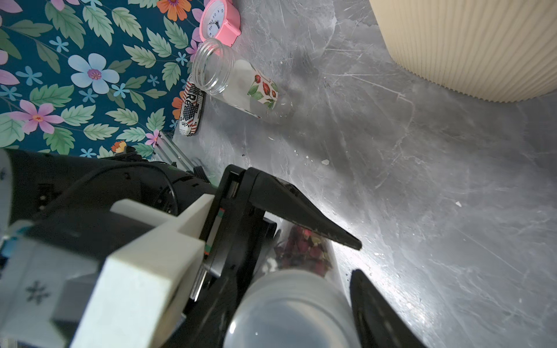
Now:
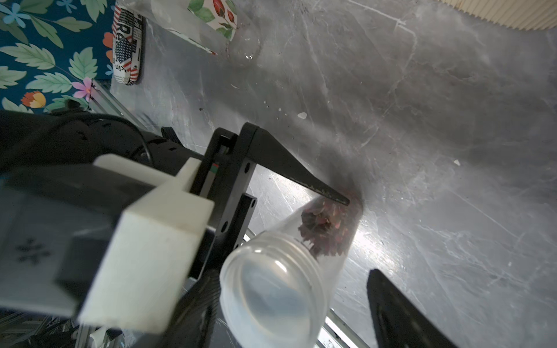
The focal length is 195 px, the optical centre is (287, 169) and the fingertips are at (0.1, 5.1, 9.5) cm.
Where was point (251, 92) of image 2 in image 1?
[284, 143]
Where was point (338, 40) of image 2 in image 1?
[353, 106]
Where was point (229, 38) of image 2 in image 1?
[271, 107]
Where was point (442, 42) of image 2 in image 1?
[434, 109]
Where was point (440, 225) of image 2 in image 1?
[450, 260]
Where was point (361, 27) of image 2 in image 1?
[371, 97]
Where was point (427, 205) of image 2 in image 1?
[437, 241]
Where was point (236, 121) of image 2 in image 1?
[271, 164]
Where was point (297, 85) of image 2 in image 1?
[321, 138]
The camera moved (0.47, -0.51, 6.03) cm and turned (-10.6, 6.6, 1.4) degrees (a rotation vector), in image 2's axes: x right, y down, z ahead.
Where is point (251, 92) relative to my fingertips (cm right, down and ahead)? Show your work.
Same point in image 1: (284, 143)
Lens distortion: small, but non-square pixels can throw off triangulation
Depth: about 29.7 cm
Right of the camera: about -5.5 cm
Down from the camera: about -10.9 cm
Offset = (right, down, depth) - fingertips = (-5.5, -10.9, 29.7) - (0.1, 5.1, 9.5) = (-5.6, -16.0, 20.2) cm
Between the fingers? no
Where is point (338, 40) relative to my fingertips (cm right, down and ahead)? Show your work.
Same point in image 1: (353, 106)
Lens distortion: small, but non-square pixels can throw off triangulation
Depth: about 23.7 cm
Right of the camera: about 6.2 cm
Down from the camera: about -14.6 cm
Offset = (right, down, depth) - fingertips = (6.2, -14.6, 23.7) - (0.1, 5.1, 9.5) = (6.1, -19.7, 14.2) cm
Between the fingers? no
